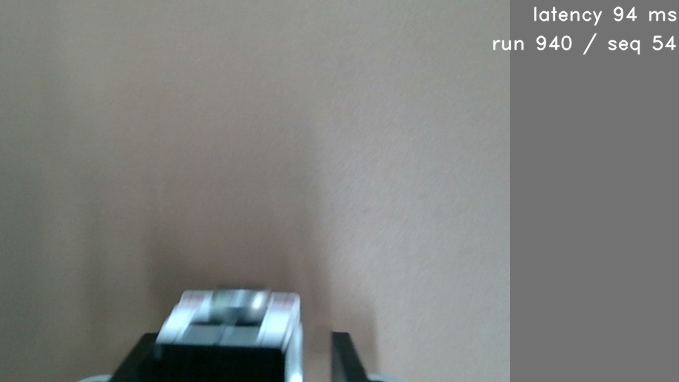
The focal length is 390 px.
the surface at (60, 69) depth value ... 18.2 centimetres.
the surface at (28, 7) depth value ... 18.7 centimetres.
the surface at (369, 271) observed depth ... 15.6 centimetres.
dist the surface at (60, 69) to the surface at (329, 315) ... 16.3 centimetres.
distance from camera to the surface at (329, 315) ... 15.6 centimetres.
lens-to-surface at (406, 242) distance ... 15.5 centimetres.
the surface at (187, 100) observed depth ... 17.3 centimetres.
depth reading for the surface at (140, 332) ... 16.5 centimetres.
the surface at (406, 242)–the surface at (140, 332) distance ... 11.8 centimetres.
